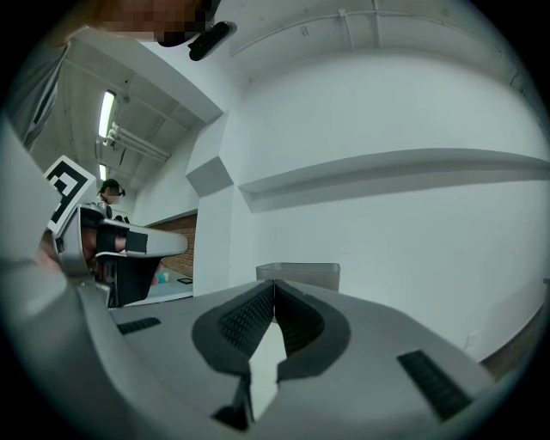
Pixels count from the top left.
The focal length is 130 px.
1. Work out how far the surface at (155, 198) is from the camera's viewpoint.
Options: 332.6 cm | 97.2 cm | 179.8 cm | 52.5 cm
179.8 cm
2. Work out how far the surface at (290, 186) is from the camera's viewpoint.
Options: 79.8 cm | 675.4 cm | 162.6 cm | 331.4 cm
79.8 cm
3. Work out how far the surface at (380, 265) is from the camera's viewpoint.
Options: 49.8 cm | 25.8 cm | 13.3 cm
49.8 cm
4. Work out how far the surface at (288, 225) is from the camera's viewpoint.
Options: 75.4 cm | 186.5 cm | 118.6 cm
75.4 cm
